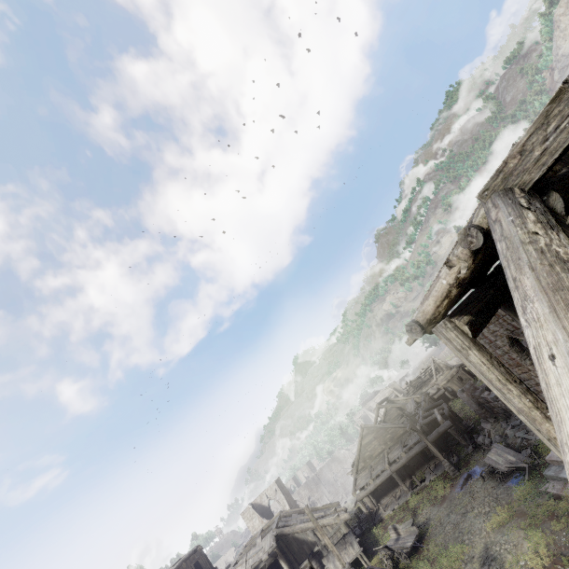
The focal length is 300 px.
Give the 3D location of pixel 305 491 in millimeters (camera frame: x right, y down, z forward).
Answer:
(5361, 52429, 74658)

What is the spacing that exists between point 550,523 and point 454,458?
44.4 feet

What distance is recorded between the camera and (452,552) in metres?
15.4

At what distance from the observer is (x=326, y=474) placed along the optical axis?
75903 millimetres

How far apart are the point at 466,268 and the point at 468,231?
607mm

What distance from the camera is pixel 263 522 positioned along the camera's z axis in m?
41.0

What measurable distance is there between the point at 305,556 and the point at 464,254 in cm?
3025

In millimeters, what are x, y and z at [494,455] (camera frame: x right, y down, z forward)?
(13710, 11179, 19237)

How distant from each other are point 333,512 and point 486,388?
17.4 m

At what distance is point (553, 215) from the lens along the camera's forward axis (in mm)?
3279

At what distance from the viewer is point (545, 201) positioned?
3460 mm

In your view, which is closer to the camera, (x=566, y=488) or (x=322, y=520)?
(x=566, y=488)

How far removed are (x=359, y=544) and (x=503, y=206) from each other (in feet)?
99.2

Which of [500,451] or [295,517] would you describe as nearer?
[500,451]

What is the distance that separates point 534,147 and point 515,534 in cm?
1883

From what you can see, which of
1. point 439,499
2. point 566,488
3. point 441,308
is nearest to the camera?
point 441,308

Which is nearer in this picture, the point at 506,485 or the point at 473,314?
the point at 473,314

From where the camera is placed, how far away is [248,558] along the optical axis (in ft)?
76.8

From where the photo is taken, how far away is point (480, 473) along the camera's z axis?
19.4 m

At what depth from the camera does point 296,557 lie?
24.1m

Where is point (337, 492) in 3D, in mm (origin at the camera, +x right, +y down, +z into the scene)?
(13257, 52376, 73904)

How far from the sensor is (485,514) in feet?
54.5

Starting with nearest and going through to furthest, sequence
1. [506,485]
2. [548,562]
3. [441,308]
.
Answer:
[441,308], [548,562], [506,485]
